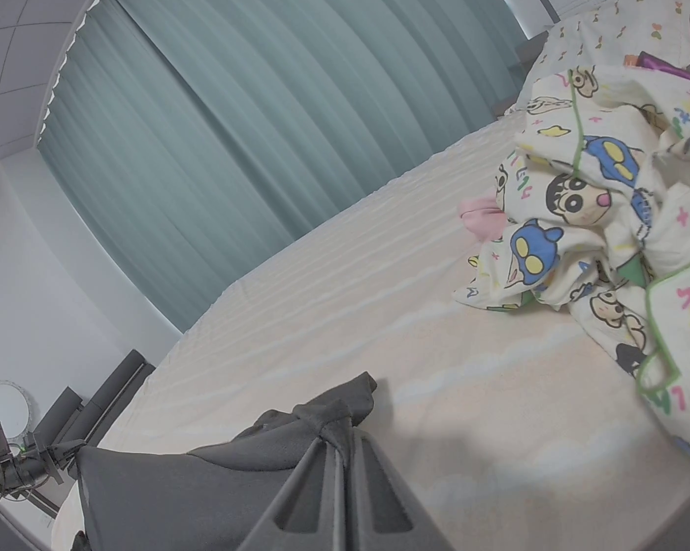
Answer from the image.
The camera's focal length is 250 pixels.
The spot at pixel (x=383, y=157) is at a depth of 1260mm.
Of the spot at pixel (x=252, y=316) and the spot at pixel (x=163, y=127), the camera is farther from the spot at pixel (x=163, y=127).
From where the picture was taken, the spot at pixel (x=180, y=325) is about 2162mm away.
